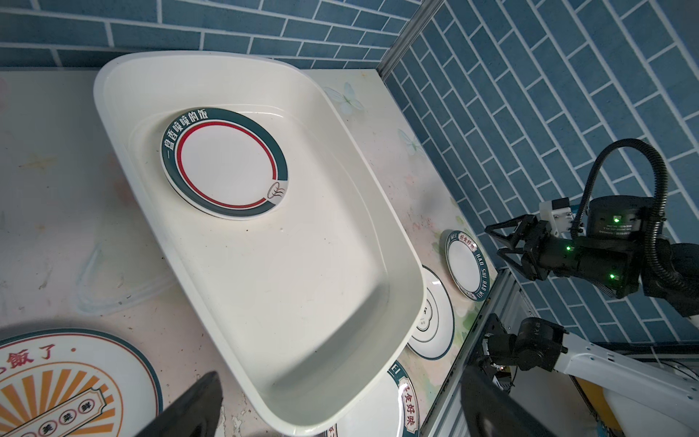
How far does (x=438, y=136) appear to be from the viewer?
0.789m

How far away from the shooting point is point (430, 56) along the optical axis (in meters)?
0.721

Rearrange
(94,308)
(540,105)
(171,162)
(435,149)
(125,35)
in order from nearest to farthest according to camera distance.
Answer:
(94,308)
(171,162)
(125,35)
(540,105)
(435,149)

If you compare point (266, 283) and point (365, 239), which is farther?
point (365, 239)

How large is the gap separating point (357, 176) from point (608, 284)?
1.327ft

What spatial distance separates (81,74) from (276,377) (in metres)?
0.461

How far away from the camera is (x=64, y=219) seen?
27.4 cm

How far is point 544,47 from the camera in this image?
22.07 inches

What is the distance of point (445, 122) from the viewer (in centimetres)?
76.1

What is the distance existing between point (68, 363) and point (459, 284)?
678 millimetres

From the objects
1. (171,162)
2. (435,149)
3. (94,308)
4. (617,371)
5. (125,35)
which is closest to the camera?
(94,308)

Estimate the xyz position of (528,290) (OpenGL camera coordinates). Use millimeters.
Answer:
(606, -154, -784)

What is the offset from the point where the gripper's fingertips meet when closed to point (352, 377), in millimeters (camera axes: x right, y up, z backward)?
(17, -119, -229)

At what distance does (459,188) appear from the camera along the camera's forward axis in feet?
2.649

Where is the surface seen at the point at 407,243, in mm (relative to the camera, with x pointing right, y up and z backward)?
(117, -7, -425)

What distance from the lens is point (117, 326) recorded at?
269 millimetres

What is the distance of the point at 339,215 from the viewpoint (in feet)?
1.551

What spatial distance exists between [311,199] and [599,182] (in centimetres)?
68.4

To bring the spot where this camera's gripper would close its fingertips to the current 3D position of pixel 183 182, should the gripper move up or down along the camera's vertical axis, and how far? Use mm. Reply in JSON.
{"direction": "up", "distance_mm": 121}

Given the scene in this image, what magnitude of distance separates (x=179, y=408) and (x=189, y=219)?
1.015 ft

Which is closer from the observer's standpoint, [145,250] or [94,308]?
[94,308]

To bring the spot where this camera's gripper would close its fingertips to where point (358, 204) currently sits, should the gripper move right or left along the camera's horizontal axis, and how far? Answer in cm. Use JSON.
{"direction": "right", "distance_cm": 3.4}

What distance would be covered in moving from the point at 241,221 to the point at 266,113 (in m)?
0.210

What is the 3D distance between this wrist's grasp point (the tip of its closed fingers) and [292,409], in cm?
23.8

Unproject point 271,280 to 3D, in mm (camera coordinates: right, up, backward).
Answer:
(-102, -57, -361)

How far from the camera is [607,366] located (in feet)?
1.369

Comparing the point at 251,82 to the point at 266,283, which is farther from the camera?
the point at 251,82
